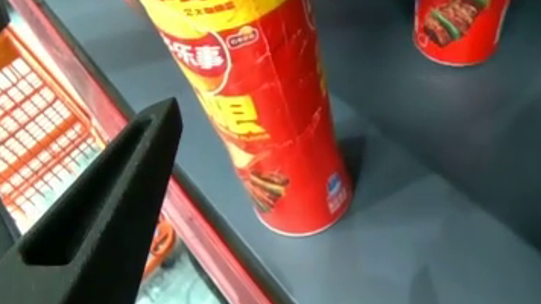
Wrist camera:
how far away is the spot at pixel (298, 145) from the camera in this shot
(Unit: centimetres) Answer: about 24.2 cm
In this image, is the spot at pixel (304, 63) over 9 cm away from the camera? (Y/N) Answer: Y
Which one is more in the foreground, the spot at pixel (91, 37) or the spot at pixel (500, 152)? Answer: the spot at pixel (500, 152)
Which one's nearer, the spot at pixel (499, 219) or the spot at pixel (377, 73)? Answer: the spot at pixel (499, 219)
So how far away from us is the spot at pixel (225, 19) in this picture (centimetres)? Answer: about 17.4 cm
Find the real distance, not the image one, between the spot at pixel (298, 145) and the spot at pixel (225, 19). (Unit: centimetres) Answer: about 8.6 cm
